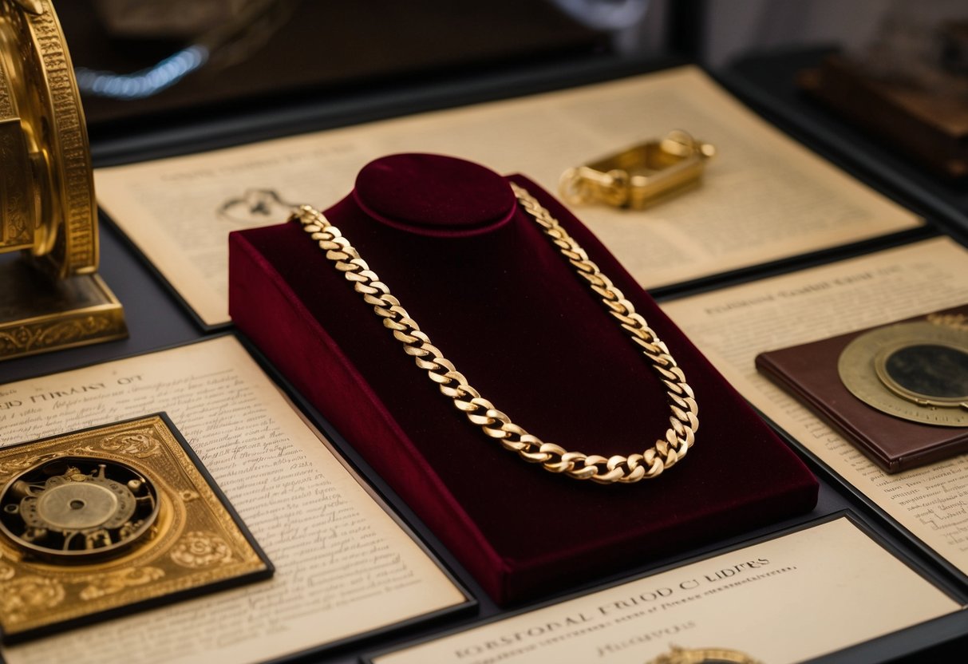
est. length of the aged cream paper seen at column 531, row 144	391 millimeters
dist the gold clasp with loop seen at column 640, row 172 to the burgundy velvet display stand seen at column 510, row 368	260 millimeters
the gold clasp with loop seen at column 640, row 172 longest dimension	77 millimeters
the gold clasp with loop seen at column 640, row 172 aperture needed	30 millimeters
